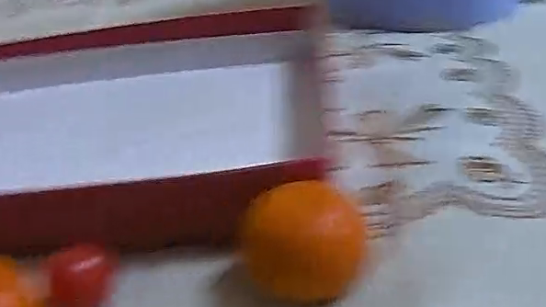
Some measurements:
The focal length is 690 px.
Input: If this camera image were flipped horizontally twice, which side of the tomato located at (78, 272) would the orange located at (302, 239) be on: right or left?
Output: Right.
Input: Does the tomato located at (78, 272) appear somewhere other than right of the photo's centre?
Output: Yes.
